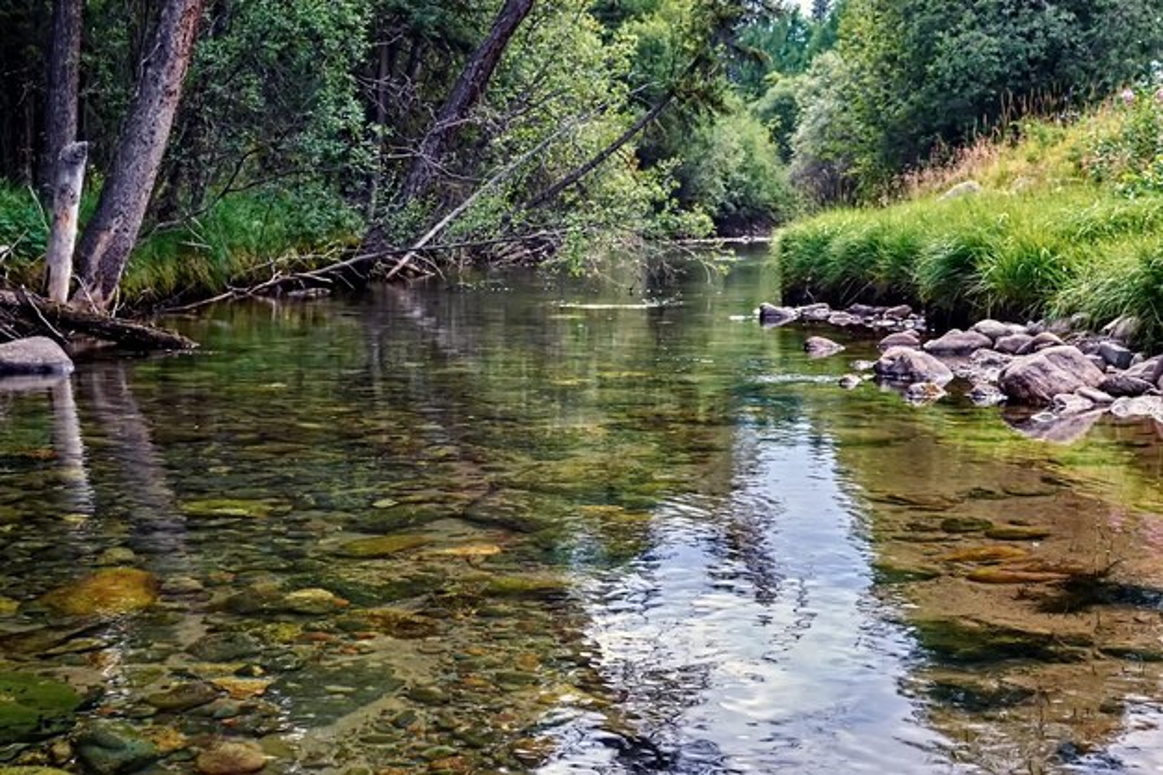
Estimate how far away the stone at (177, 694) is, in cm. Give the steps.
Endpoints: (151, 706), (214, 686)
Real size ≈ 16.0 cm
Size in the image = √((214 - 151)² + (706 - 686)²) = 66 px
Focal length ≈ 1140 px
Depth = focal length × real size / size in the image = 1140 × 16.0 / 66 = 276.4 cm
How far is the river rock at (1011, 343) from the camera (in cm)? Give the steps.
Endpoints: (995, 343), (1032, 340)
Real size ≈ 30.3 cm
Size in the image = √((1032 - 995)² + (343 - 340)²) = 37 px
Depth = focal length × real size / size in the image = 1140 × 30.3 / 37 = 933.6 cm
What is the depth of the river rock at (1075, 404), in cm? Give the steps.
Endpoints: (1050, 410), (1094, 402)
Real size ≈ 28.4 cm
Size in the image = √((1094 - 1050)² + (410 - 402)²) = 45 px
Depth = focal length × real size / size in the image = 1140 × 28.4 / 45 = 719.5 cm
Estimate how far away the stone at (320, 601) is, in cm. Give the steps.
Endpoints: (284, 601), (347, 601)
Real size ≈ 19.2 cm
Size in the image = 347 - 284 = 63 px
Depth = focal length × real size / size in the image = 1140 × 19.2 / 63 = 347.4 cm
